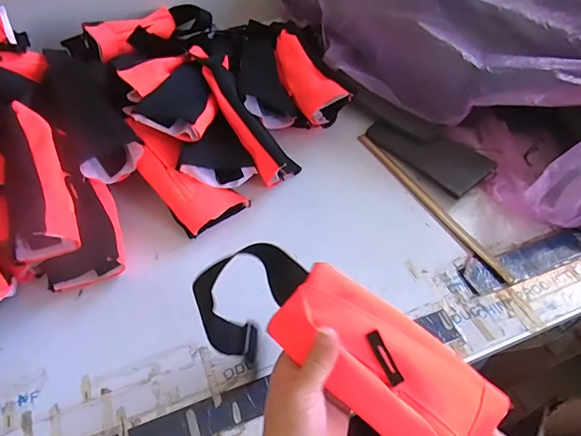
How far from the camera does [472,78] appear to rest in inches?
24.79

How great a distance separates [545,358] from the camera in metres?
1.068

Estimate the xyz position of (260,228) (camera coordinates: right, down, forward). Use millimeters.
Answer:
(-44, 16, 622)

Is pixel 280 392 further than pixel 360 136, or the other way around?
pixel 360 136

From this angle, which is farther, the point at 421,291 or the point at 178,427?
the point at 421,291

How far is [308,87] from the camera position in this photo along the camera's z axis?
71.6cm

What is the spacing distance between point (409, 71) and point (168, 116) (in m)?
0.396

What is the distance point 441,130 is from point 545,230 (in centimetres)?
21.8

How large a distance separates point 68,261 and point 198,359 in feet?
0.718

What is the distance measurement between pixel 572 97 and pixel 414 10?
26.4 centimetres

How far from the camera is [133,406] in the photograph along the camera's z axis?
47.0cm

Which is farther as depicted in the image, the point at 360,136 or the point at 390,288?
the point at 360,136

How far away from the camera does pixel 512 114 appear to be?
2.382 feet

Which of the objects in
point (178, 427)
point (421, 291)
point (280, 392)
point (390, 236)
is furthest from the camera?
point (390, 236)

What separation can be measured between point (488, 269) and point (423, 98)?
303 mm

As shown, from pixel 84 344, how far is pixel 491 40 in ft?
2.394

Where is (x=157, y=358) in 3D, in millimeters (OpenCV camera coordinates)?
(-160, 168, 509)

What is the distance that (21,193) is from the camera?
21.23 inches

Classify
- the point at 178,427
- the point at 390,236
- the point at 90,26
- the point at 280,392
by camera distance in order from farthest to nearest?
the point at 90,26 → the point at 390,236 → the point at 178,427 → the point at 280,392

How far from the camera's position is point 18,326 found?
1.740 ft

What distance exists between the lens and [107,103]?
0.626 meters

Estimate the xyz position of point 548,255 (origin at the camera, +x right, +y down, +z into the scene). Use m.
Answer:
(0.356, 0.051, 0.584)

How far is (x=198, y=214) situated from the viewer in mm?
603
